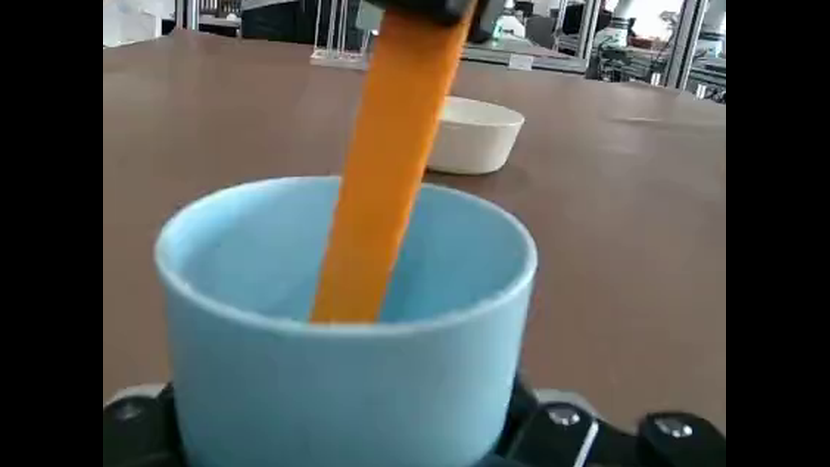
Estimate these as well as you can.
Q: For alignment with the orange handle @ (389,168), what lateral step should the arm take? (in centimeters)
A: right: 0.9
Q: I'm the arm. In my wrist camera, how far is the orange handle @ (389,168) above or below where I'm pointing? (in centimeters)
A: up: 5.5
